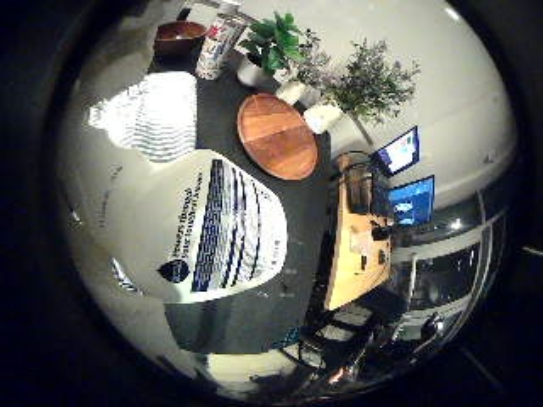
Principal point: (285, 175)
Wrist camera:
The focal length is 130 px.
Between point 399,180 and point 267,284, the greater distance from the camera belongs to point 399,180.
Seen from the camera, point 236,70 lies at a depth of 347 mm.
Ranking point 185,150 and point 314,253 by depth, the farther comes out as point 314,253.
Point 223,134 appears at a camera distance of 267 mm.
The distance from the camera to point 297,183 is 372 mm.
